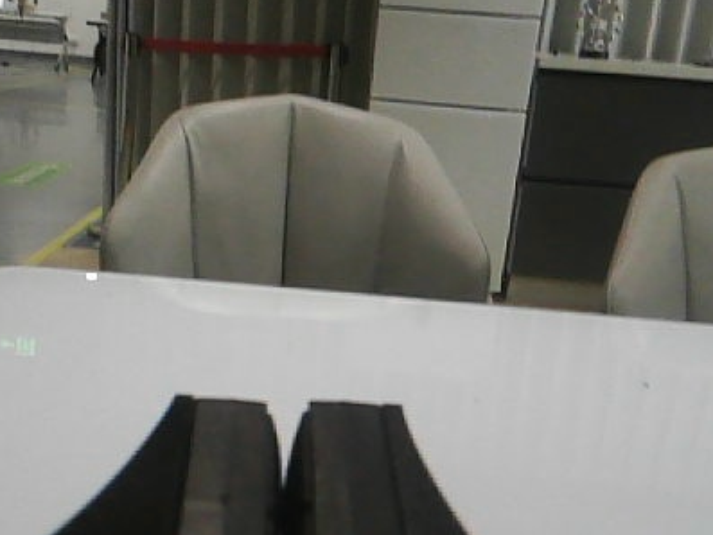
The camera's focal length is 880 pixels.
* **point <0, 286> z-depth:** 834 millimeters
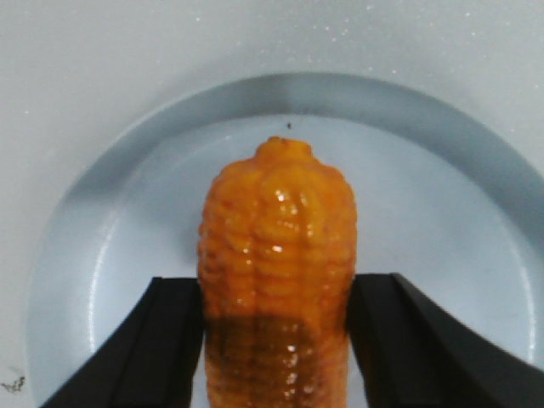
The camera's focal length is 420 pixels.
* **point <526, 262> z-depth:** 136 millimeters
